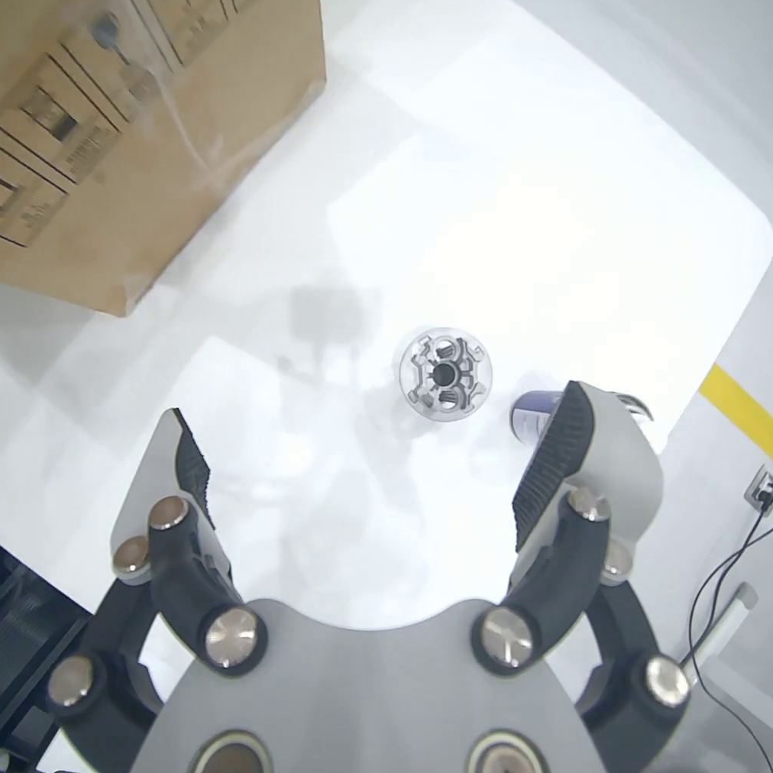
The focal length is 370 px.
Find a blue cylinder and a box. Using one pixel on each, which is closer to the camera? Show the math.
Blue cylinder: pixel (531, 417), depth ≈ 26.2 cm
Box: pixel (101, 112), depth ≈ 14.5 cm
Compare the depths: 14.5 < 26.2
Answer: box
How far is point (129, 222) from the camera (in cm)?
20.2
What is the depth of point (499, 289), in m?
0.293
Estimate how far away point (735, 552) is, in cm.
95.8
